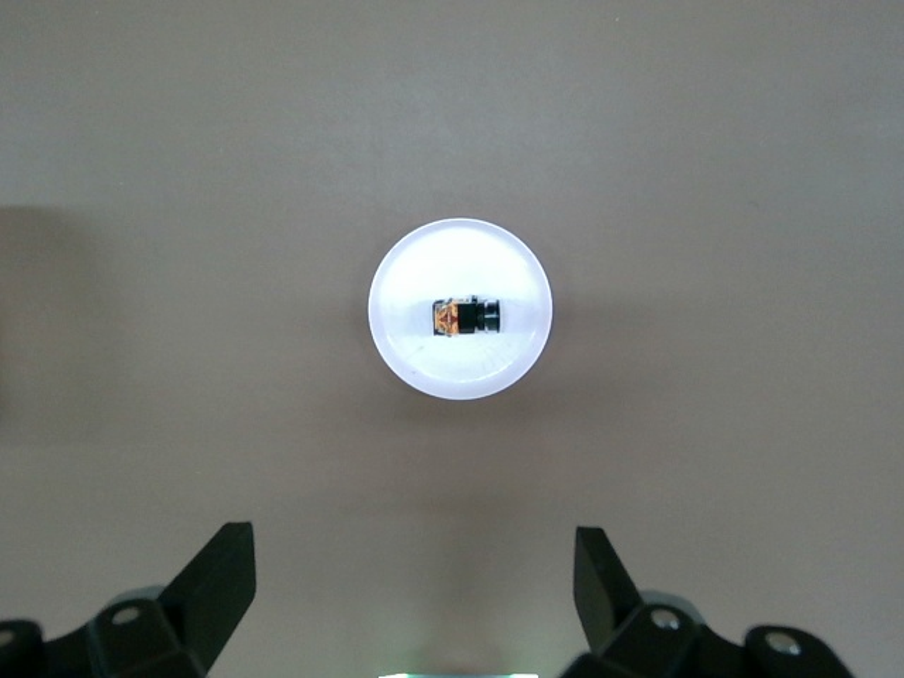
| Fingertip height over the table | 0.42 meters |
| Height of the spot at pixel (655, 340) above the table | 0.00 meters |
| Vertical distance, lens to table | 0.56 meters |
